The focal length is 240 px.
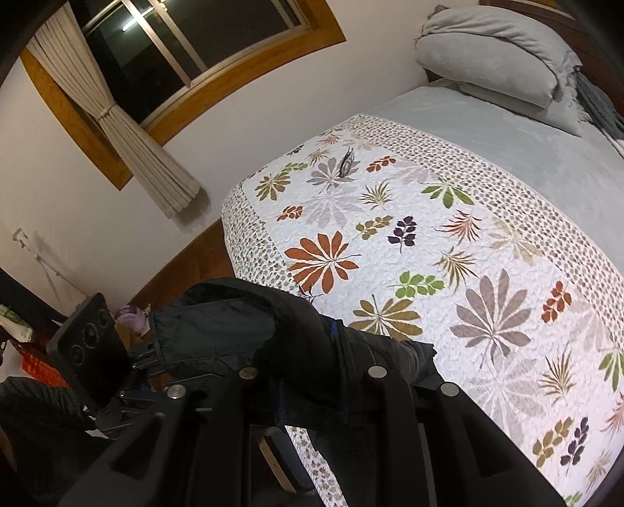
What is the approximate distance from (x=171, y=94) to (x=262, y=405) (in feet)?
5.15

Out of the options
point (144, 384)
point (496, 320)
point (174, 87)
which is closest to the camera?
point (144, 384)

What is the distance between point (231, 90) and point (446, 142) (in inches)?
45.51

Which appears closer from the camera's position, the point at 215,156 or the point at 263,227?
the point at 263,227

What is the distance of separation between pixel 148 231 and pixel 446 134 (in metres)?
1.74

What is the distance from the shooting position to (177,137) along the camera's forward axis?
1066mm

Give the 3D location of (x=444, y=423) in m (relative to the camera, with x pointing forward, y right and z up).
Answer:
(0.053, 0.041, -0.049)

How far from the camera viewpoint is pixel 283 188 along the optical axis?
2.486 feet

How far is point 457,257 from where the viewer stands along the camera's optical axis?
1.417ft

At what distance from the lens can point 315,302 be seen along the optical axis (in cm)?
49.4

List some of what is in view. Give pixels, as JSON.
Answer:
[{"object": "pants", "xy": [250, 339]}]

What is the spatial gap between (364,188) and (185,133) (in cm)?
111.1

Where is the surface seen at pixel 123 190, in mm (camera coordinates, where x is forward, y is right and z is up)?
(1086, -1176, 465)

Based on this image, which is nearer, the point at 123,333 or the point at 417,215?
the point at 417,215

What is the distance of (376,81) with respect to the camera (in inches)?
50.01

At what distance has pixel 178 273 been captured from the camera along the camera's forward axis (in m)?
1.65

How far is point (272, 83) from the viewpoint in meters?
1.09

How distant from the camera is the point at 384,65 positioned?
1.19m
